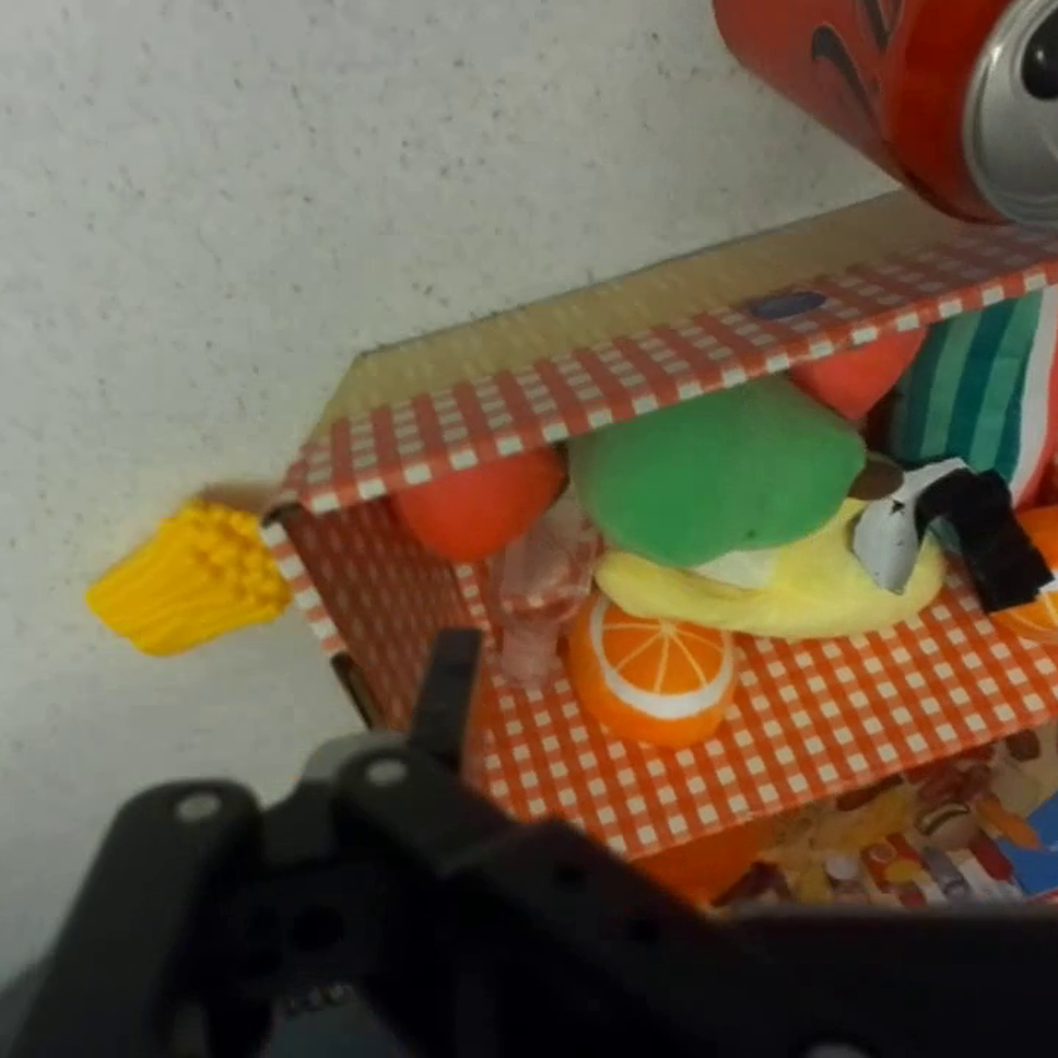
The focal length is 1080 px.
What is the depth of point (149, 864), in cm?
9.9
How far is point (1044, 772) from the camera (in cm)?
44.0
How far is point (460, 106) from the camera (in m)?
0.29
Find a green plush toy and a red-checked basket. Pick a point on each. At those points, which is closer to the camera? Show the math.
Green plush toy: at (711, 479), depth: about 29.1 cm
Red-checked basket: at (863, 707), depth: about 35.9 cm
Comparison: 29.1 < 35.9
Closer to the camera: green plush toy
